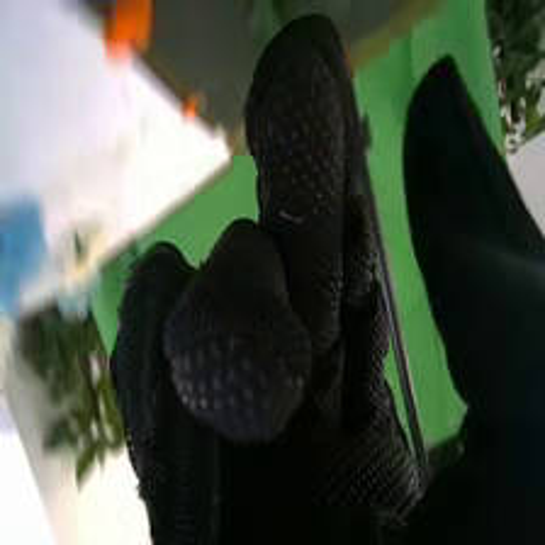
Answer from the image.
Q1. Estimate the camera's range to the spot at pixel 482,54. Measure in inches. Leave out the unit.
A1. 47.4

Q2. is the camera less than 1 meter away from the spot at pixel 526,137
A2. No.

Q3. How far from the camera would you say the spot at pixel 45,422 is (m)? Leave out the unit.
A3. 2.467

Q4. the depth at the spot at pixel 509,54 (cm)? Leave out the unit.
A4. 252.9

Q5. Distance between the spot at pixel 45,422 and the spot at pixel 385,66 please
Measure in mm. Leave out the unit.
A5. 3135

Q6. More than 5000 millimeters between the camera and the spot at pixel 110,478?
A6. No.

